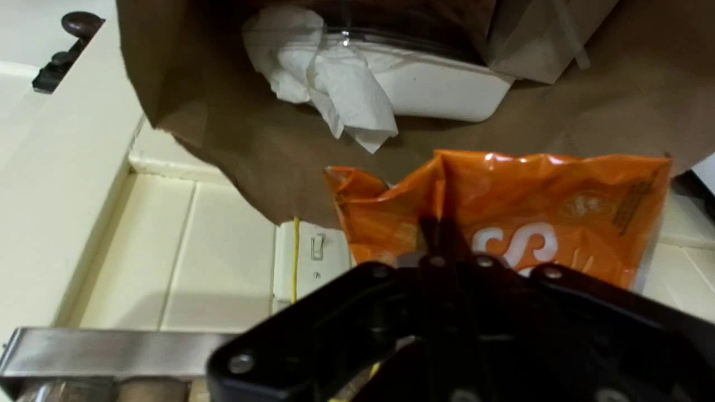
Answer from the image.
Input: What is the distance between the camera and the orange packet near (592, 195)? [m] Roughly is fine.
Output: 0.16 metres.
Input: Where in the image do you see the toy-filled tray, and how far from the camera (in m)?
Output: I don't see any toy-filled tray in this image.
Input: For this image, determine the depth of the crumpled white napkin near (357, 100). [m] Roughly is fine.
Output: Approximately 0.27 metres.
